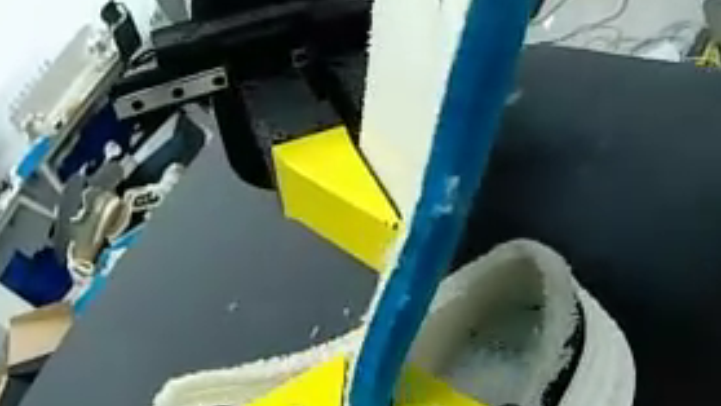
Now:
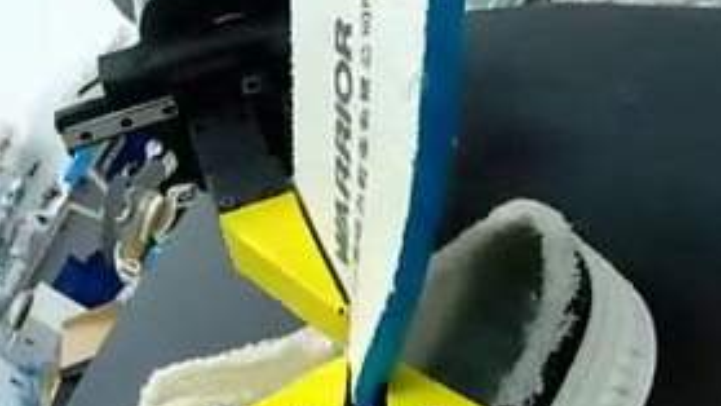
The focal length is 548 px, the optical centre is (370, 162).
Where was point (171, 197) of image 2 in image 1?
[128, 200]
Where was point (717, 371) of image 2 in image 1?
[685, 395]
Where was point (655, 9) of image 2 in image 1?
[636, 61]
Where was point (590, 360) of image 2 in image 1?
[581, 390]
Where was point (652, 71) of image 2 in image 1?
[632, 120]
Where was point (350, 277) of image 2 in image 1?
moved
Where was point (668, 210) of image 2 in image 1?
[642, 251]
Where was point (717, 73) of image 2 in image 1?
[692, 128]
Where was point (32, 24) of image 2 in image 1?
out of view
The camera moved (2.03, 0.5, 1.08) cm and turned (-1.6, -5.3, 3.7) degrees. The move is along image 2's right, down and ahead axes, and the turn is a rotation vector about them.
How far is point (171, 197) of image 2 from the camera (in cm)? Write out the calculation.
Same point in image 1: (128, 200)
Lens distortion: too large to triangulate
Depth ≈ 124.4 cm
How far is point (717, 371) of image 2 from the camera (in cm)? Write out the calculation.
Same point in image 1: (685, 395)
Lens distortion: too large to triangulate
Depth ≈ 12.4 cm
